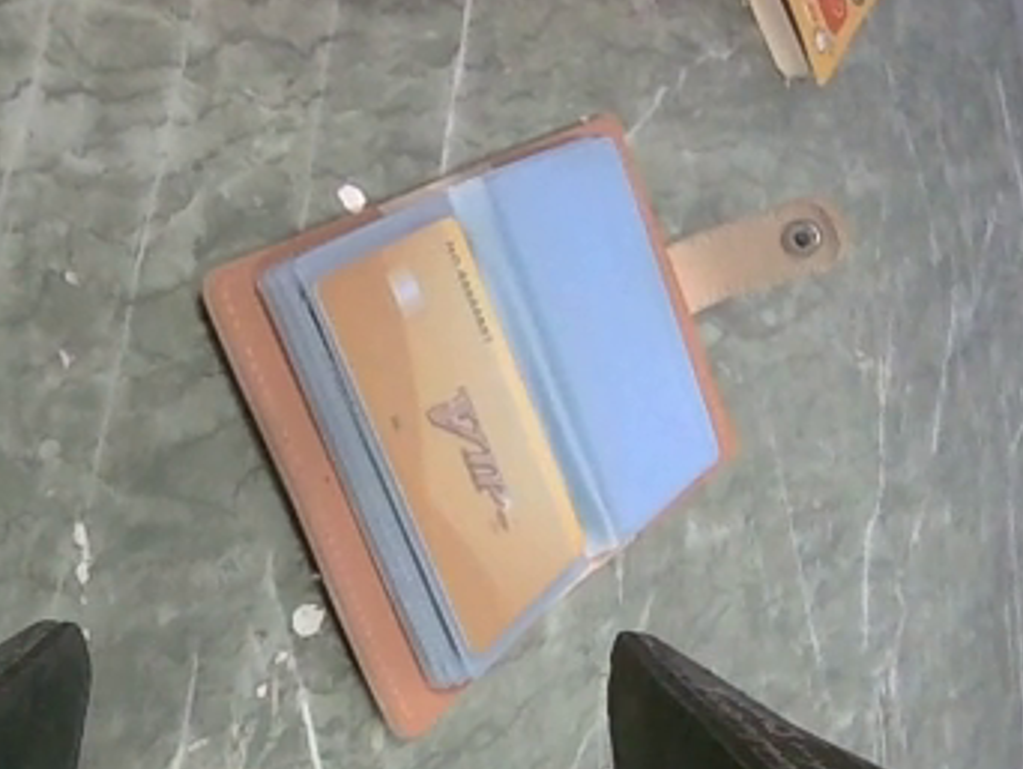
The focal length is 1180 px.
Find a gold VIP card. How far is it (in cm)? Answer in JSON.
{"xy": [408, 312], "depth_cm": 24.8}
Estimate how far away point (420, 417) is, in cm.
24.7
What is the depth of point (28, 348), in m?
0.206
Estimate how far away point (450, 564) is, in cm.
24.7
